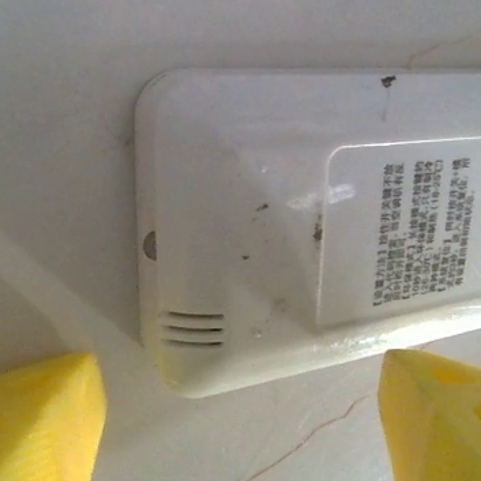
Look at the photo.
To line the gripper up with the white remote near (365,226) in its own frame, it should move 2 centimetres to the right and 3 centimetres up.
